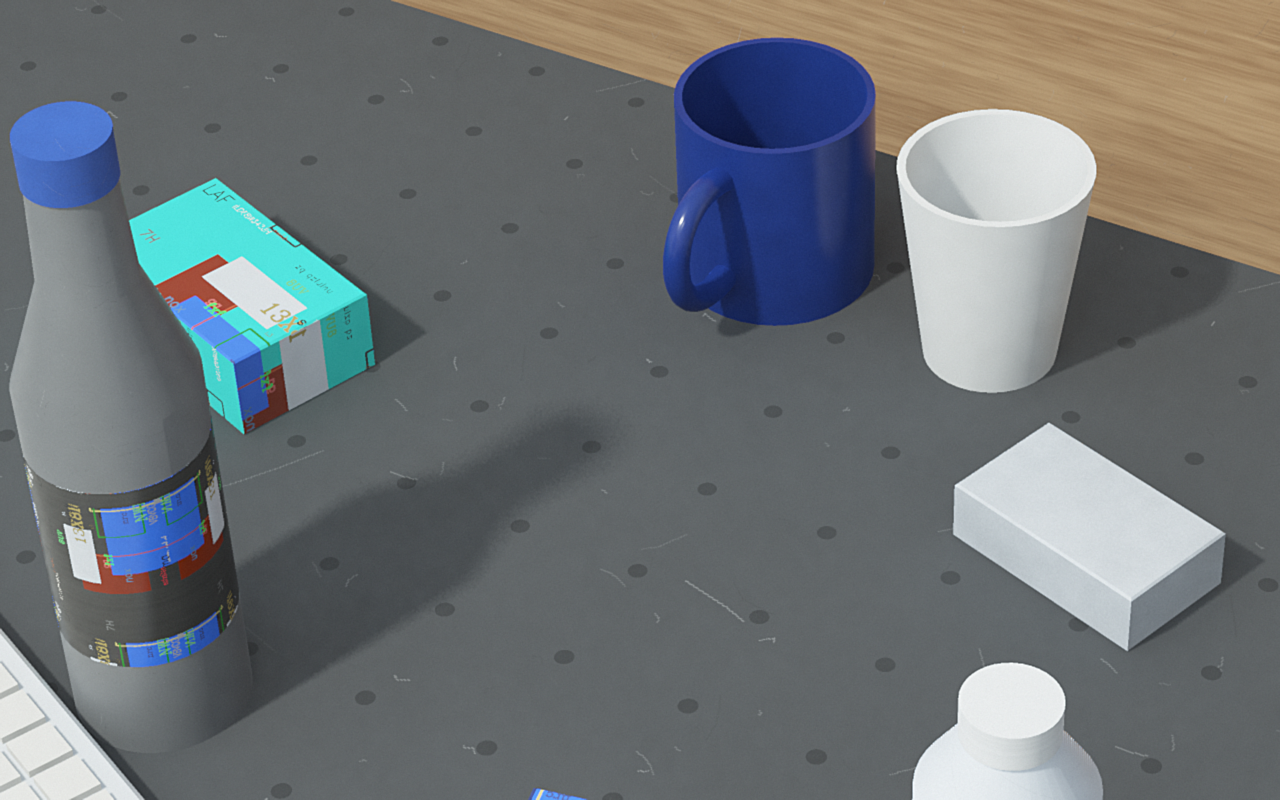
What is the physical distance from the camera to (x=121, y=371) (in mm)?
1012

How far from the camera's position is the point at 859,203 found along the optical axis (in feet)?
4.094

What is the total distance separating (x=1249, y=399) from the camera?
1.222m

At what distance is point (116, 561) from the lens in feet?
3.446

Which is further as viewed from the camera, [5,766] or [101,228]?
[5,766]

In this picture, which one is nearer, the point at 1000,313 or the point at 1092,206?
the point at 1000,313

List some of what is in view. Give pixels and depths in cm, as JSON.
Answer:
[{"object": "mug", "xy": [773, 203], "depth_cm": 122.8}]

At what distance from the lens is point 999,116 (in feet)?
4.002

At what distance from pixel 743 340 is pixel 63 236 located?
34.5cm

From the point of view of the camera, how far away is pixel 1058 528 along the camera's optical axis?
1.137 meters

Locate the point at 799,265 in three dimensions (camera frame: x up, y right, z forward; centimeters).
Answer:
(5.0, 6.0, 124.8)

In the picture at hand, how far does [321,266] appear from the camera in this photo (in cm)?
124.7

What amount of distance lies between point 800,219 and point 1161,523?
18.8 cm

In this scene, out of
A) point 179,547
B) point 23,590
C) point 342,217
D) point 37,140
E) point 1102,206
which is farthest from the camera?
point 1102,206

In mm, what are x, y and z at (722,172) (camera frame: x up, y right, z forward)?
(83, 30, 1223)

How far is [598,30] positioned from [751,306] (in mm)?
373

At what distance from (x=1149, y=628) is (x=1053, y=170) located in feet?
0.614

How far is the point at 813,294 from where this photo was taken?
125.8 centimetres
